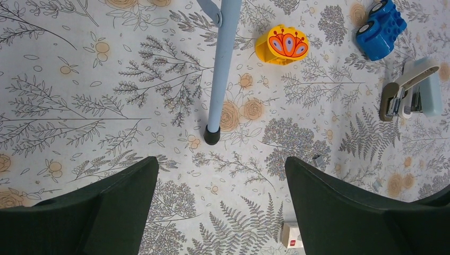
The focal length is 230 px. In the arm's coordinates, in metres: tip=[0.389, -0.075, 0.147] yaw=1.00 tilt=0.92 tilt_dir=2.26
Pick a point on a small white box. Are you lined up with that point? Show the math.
Small white box: pixel (291, 238)
Going straight down, the gripper lands at: (181, 143)
Gap right in the picture: about 0.154 m
Gap up in the picture: about -0.136 m
Picture right, in the arm's axes = (cos(yaw), sin(yaw)) = (cos(1.00), sin(1.00)) = (0.540, 0.841)
Picture up, in the arm's axes = (-sin(yaw), cos(yaw)) = (-0.841, 0.540)
Move = gap right * picture right + gap up * picture up = 0.154 * (0.540, 0.841) + (-0.136) * (-0.841, 0.540) = (0.198, 0.056) m
Goal = tip + move = (0.389, -0.075) + (0.198, 0.056) = (0.587, -0.019) m
Distance to move = sqrt(0.198^2 + 0.056^2) = 0.206 m
Lined up (within 0.02 m)? 0.206 >= 0.02, so no
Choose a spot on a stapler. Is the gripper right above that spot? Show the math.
Stapler: pixel (408, 98)
Going straight down, the gripper lands at: (181, 143)
Gap right in the picture: about 0.391 m
Gap up in the picture: about 0.073 m
Picture right, in the arm's axes = (cos(yaw), sin(yaw)) = (cos(1.00), sin(1.00)) = (0.540, 0.841)
Picture up, in the arm's axes = (-sin(yaw), cos(yaw)) = (-0.841, 0.540)
Move = gap right * picture right + gap up * picture up = 0.391 * (0.540, 0.841) + 0.073 * (-0.841, 0.540) = (0.150, 0.368) m
Goal = tip + move = (0.389, -0.075) + (0.150, 0.368) = (0.539, 0.293) m
Distance to move = sqrt(0.150^2 + 0.368^2) = 0.397 m
Lined up (within 0.02 m)? 0.397 >= 0.02, so no
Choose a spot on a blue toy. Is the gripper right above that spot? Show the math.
Blue toy: pixel (377, 34)
Going straight down, the gripper lands at: (181, 143)
Gap right in the picture: about 0.290 m
Gap up in the picture: about 0.164 m
Picture right, in the arm's axes = (cos(yaw), sin(yaw)) = (cos(1.00), sin(1.00)) = (0.540, 0.841)
Picture up, in the arm's axes = (-sin(yaw), cos(yaw)) = (-0.841, 0.540)
Move = gap right * picture right + gap up * picture up = 0.290 * (0.540, 0.841) + 0.164 * (-0.841, 0.540) = (0.019, 0.332) m
Goal = tip + move = (0.389, -0.075) + (0.019, 0.332) = (0.408, 0.257) m
Distance to move = sqrt(0.019^2 + 0.332^2) = 0.333 m
Lined up (within 0.02 m)? 0.333 >= 0.02, so no
